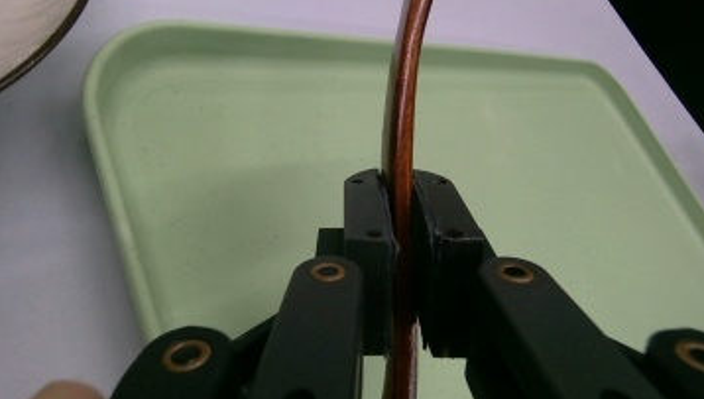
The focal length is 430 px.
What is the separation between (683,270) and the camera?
0.279 metres

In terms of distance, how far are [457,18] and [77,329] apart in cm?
26.2

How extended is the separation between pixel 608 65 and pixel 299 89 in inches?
14.15

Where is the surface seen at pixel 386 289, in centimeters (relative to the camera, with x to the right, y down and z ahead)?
(0.6, 1.7, 8.0)

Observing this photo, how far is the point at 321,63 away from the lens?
0.173m

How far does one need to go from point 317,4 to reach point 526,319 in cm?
17.9

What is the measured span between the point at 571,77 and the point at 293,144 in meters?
0.261

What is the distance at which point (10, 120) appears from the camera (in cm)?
10.8

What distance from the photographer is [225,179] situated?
13.0 cm

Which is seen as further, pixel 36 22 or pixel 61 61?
pixel 61 61

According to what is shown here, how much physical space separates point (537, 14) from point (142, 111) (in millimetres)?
342

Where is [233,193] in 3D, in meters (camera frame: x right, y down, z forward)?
(-0.036, -0.002, 0.130)

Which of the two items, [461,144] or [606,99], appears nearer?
[461,144]

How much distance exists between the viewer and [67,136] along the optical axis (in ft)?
0.371

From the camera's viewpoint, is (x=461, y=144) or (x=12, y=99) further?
(x=461, y=144)

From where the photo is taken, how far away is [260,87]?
153mm

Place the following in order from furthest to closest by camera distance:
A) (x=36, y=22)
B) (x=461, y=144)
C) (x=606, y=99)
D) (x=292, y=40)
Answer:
(x=606, y=99)
(x=461, y=144)
(x=292, y=40)
(x=36, y=22)

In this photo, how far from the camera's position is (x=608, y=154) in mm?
296

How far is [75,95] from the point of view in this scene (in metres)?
0.119

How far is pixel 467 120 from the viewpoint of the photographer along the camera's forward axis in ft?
0.709

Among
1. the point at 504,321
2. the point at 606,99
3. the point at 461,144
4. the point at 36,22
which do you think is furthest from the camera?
the point at 606,99

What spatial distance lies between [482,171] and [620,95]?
21.3 centimetres

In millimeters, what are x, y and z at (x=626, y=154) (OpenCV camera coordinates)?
(202, -33, 312)
